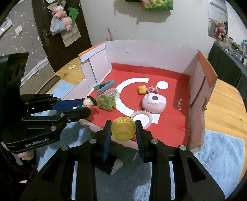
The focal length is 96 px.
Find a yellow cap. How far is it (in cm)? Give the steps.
Location: (123, 130)
Opposite edges: (123, 116), (123, 141)
Apparent size = 141 − 116 = 25 px
Physical size ≈ 3.2 cm
Depth = focal length × physical size / apparent size = 96 × 3.2 / 25 = 12.3 cm
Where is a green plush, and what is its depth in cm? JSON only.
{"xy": [106, 103], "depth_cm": 19.8}
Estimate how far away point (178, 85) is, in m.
0.235
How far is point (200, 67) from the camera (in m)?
0.149
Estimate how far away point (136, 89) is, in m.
0.253
